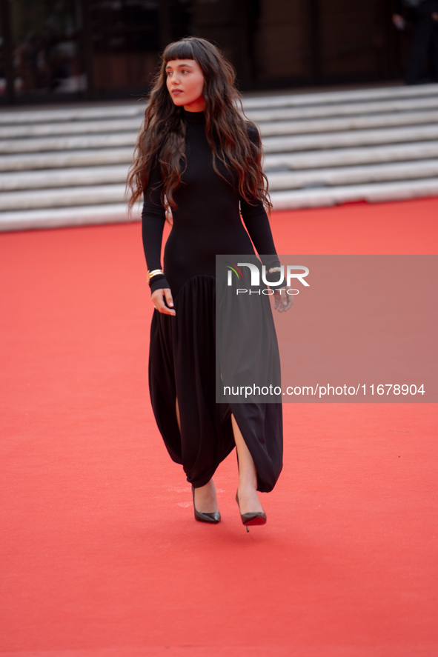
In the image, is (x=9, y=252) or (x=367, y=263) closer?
(x=367, y=263)

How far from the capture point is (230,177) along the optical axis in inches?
206

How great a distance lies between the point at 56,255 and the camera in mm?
16531

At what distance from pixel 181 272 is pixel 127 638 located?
157cm

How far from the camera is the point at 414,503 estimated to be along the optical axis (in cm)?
578

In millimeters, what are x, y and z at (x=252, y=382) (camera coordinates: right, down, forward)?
(116, 189, 5238)

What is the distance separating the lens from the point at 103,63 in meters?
29.2

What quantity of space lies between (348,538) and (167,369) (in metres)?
0.93

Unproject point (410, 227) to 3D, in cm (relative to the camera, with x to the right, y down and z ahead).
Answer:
(211, -112, 1653)

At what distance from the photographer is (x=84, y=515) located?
5848 millimetres

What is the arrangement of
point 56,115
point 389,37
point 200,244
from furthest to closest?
point 389,37 → point 56,115 → point 200,244

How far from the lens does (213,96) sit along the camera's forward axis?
5.25m

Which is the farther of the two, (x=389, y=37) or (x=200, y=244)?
(x=389, y=37)

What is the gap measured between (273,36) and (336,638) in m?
26.1

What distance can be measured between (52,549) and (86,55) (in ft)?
80.7

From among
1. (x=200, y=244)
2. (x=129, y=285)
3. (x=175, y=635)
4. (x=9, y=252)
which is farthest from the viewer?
(x=9, y=252)

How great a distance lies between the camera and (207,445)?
542cm

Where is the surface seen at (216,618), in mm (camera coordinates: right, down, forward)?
(-6, 846, 4383)

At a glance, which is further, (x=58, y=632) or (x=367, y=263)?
(x=367, y=263)

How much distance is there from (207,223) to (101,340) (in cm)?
526

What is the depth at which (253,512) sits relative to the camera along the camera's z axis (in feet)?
16.7

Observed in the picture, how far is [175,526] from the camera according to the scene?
565cm

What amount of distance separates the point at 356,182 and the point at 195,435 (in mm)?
16055
